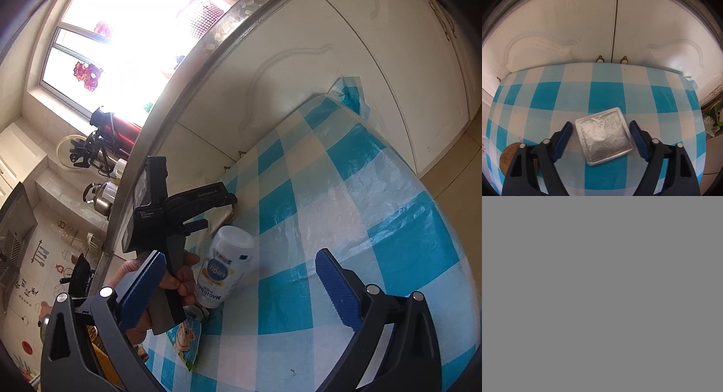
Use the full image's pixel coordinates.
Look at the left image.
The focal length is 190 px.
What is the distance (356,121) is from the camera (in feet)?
0.557

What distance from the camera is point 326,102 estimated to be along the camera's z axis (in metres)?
0.239

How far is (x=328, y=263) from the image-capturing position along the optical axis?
3.58 inches

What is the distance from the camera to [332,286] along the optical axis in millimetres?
83

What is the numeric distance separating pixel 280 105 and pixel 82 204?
4.573ft

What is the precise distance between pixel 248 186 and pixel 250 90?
18.6 centimetres

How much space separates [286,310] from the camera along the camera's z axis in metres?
0.130

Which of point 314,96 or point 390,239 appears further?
point 314,96

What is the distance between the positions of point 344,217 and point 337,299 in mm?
77

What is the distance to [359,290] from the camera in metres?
0.064

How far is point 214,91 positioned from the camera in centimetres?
30.8

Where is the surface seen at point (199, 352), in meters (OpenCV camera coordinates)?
(-0.052, 0.188, 0.167)

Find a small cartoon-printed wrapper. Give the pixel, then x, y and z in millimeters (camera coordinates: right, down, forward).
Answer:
[185, 341], at (-72, 180, 179)

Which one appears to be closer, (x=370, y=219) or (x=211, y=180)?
(x=370, y=219)

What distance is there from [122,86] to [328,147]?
118.7 cm

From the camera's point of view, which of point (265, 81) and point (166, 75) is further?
point (166, 75)

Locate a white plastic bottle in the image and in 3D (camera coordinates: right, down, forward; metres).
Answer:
(226, 268), at (-0.014, 0.061, 0.158)

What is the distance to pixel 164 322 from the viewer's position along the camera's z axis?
144 millimetres

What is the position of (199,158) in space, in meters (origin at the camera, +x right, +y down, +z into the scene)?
(-0.097, -0.095, 0.415)
